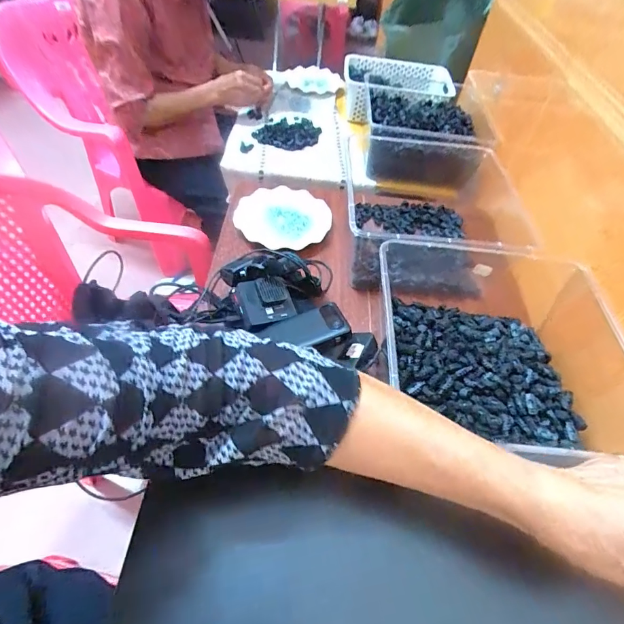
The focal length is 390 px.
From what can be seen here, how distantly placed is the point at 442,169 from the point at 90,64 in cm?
109.2

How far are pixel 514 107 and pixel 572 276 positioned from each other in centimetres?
76.5

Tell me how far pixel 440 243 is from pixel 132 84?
0.872m

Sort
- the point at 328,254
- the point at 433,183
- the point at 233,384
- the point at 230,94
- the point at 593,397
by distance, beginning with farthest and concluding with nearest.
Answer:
the point at 230,94
the point at 433,183
the point at 328,254
the point at 593,397
the point at 233,384

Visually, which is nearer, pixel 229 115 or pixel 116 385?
pixel 116 385

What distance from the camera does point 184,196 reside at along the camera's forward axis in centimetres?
123.7

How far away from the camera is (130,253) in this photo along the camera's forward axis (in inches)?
33.90

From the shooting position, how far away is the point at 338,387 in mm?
232

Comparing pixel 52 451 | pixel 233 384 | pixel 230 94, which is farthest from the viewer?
pixel 230 94

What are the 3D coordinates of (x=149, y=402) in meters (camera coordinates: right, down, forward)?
(-0.081, 0.045, 0.193)

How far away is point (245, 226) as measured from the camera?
2.477 feet

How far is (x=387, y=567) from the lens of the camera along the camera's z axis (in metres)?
0.315

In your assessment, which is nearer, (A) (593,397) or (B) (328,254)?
(A) (593,397)

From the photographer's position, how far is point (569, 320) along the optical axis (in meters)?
0.619

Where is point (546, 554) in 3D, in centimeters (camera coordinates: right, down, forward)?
(17.8, 18.3, 29.1)

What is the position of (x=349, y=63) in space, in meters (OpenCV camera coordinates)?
(0.123, -0.824, 1.277)

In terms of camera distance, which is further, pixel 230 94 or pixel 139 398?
pixel 230 94

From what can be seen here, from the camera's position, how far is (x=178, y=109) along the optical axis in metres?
1.187

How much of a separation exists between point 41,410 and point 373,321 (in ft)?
1.803

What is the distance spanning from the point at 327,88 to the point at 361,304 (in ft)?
3.347

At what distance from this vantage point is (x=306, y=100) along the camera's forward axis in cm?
130.0

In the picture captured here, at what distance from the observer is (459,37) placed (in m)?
1.380

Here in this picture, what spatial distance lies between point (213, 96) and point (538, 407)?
1.144m
